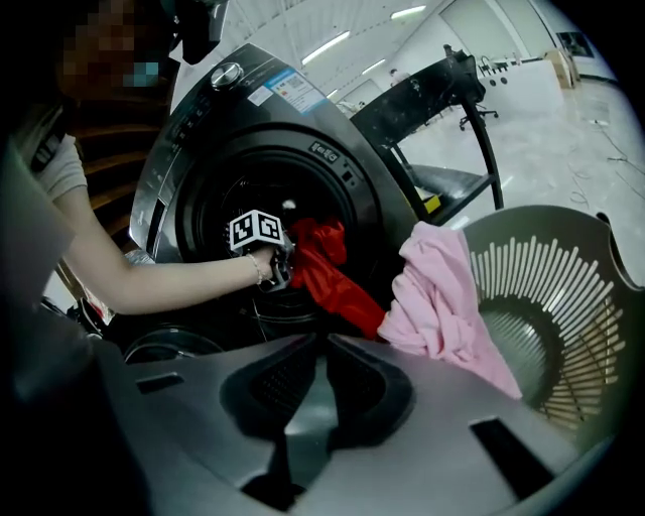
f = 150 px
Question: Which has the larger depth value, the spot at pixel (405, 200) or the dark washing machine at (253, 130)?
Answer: spot at pixel (405, 200)

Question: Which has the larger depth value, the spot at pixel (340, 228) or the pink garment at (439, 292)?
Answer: spot at pixel (340, 228)

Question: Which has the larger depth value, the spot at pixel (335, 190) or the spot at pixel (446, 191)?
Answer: spot at pixel (446, 191)

